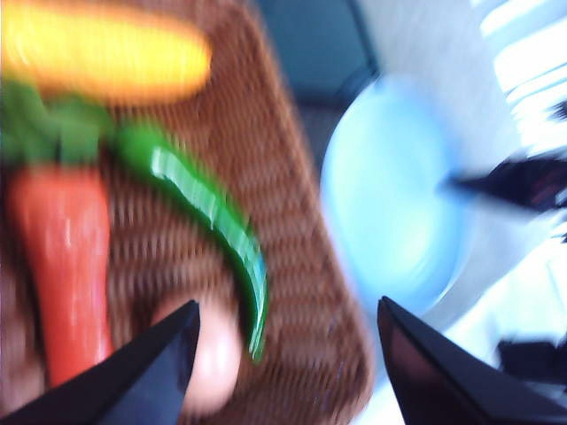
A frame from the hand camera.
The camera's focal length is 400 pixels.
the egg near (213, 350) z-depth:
21.1 cm
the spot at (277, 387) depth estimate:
26.3 cm
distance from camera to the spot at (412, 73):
58.9 cm
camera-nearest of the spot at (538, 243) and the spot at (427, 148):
the spot at (427, 148)
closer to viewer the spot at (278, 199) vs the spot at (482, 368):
the spot at (482, 368)
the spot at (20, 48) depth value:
17.8 cm
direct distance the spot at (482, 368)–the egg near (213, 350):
15.7 cm
